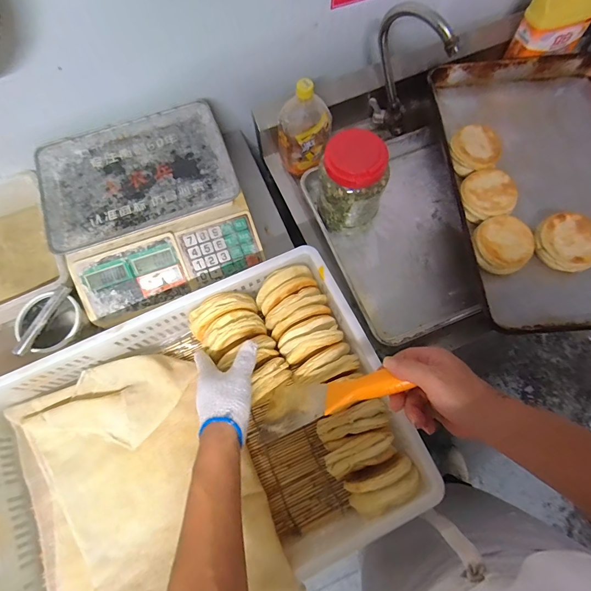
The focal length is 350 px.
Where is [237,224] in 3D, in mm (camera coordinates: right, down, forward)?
(-107, -130, 649)

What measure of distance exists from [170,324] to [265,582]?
0.388 m

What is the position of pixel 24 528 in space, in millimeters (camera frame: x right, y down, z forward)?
(-422, 364, 549)

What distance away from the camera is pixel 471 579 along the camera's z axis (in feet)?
1.324

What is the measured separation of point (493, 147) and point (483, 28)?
34.9 centimetres

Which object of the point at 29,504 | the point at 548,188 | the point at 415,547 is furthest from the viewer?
the point at 548,188

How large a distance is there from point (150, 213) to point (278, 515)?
545mm

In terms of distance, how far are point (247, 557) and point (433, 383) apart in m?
0.334

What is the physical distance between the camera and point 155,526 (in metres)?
0.543

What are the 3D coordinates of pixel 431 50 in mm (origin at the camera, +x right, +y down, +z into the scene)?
(299, -536, 772)

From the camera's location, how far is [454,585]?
40.9 cm

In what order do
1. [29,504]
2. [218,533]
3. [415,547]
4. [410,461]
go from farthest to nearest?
[415,547] > [29,504] > [410,461] > [218,533]

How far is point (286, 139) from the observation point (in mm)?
712

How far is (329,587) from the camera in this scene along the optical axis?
125.4cm

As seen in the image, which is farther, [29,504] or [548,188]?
[548,188]

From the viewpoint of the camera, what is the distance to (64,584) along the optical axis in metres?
0.523

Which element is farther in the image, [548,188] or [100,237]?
[548,188]

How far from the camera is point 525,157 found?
75.3cm

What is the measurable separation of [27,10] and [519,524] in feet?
3.817

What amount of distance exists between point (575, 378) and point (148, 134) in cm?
174.8

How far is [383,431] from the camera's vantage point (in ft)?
1.660

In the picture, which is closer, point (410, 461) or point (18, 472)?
point (410, 461)

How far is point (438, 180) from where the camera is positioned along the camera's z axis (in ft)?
2.603
